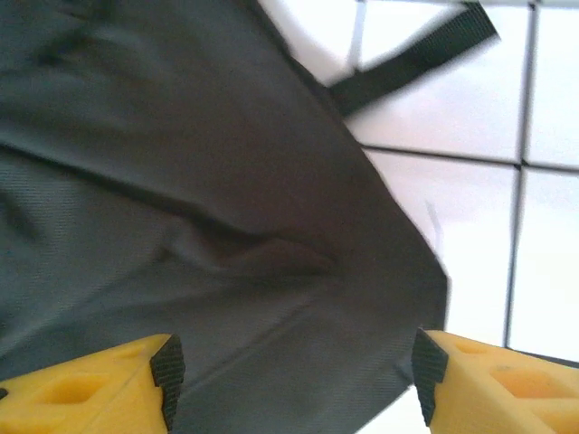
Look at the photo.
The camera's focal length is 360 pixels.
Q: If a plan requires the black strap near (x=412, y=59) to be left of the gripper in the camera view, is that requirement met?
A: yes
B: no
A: B
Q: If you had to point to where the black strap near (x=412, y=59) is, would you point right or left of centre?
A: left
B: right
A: B
